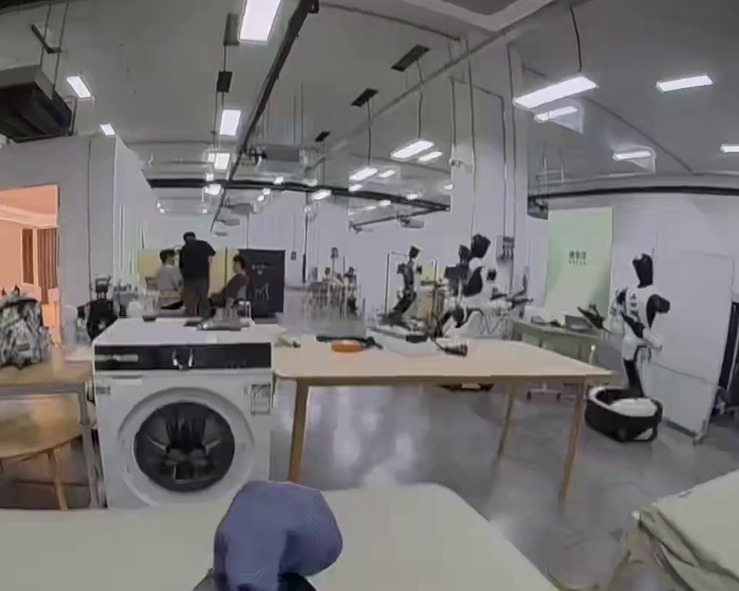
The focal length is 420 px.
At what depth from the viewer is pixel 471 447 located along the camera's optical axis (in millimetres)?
2877

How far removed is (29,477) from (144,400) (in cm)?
118.4

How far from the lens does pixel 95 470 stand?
1362 mm

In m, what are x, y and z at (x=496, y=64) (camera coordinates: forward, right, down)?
(6.598, 2.361, -3.979)

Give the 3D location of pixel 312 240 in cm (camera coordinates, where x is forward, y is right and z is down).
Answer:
(803.8, -105.0, -106.4)

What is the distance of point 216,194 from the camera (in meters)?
7.74

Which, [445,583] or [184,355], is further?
[184,355]

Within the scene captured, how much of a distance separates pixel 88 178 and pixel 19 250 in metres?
1.59

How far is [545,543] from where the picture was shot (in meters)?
1.74

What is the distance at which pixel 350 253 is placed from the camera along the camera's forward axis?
796.3 cm

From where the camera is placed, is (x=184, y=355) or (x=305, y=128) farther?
(x=305, y=128)

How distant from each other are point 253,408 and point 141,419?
379 millimetres

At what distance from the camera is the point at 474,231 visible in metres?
6.68

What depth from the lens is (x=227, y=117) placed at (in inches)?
249.48

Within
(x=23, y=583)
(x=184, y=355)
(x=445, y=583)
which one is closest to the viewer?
(x=23, y=583)

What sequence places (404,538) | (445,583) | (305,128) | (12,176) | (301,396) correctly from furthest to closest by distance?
1. (305,128)
2. (12,176)
3. (301,396)
4. (404,538)
5. (445,583)

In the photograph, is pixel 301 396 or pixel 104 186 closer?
pixel 301 396

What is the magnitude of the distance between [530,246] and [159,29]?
6.83 meters

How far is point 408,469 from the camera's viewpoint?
246.7cm

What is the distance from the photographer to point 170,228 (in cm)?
750.1

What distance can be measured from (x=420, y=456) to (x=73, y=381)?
7.205 feet

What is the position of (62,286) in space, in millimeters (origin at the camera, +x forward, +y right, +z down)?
(4958, -4314, -334)

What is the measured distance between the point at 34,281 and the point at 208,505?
20.725ft
